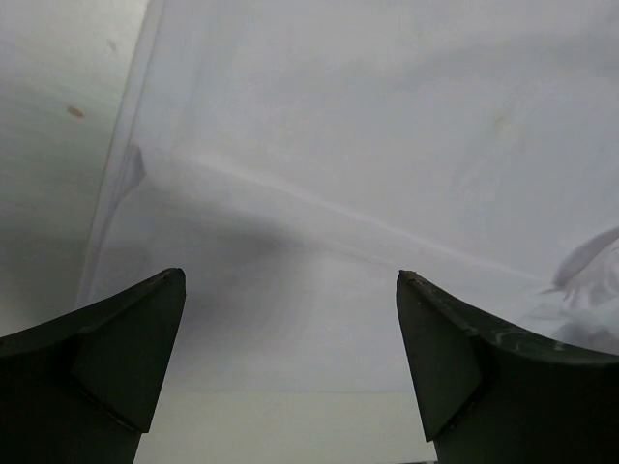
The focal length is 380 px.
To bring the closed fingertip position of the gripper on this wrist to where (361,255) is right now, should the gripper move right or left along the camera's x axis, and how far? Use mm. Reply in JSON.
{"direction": "right", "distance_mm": 42}

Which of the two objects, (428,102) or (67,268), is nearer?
(67,268)

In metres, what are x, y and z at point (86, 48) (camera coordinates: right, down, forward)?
(-0.082, -0.071, 0.143)

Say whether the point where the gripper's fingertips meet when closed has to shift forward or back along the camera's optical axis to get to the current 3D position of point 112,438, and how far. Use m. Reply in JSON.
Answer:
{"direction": "back", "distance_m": 0.054}

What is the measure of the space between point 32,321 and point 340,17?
7.93 inches

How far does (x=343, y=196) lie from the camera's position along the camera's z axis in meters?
0.216

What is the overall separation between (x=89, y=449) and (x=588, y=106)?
347 millimetres

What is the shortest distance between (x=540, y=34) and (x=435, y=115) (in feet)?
0.281

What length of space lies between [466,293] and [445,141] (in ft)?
0.424

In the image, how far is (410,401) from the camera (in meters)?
0.323

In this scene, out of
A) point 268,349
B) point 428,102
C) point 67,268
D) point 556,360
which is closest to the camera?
point 556,360

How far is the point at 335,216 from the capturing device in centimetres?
21.9

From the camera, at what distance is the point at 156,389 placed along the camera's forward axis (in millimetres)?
123

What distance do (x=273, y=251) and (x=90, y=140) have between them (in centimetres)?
10.3

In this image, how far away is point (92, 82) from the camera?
0.148m

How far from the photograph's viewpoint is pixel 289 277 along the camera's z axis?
22.3 centimetres

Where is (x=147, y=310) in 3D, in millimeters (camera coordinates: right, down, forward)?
(-47, 23, 116)

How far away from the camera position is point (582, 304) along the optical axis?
0.383 meters

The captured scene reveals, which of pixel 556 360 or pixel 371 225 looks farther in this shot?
pixel 371 225

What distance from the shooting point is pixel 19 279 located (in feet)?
0.540

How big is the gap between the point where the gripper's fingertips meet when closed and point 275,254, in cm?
6.4

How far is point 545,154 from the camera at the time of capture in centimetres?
27.2

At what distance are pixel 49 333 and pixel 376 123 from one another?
0.177m

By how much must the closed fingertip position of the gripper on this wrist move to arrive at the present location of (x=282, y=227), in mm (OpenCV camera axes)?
(-5, -21, 58)

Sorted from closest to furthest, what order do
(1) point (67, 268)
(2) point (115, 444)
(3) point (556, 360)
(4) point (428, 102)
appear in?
(3) point (556, 360), (2) point (115, 444), (1) point (67, 268), (4) point (428, 102)

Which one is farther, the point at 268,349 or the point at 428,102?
the point at 268,349

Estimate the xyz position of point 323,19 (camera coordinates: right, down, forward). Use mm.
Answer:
(10, -100, 174)
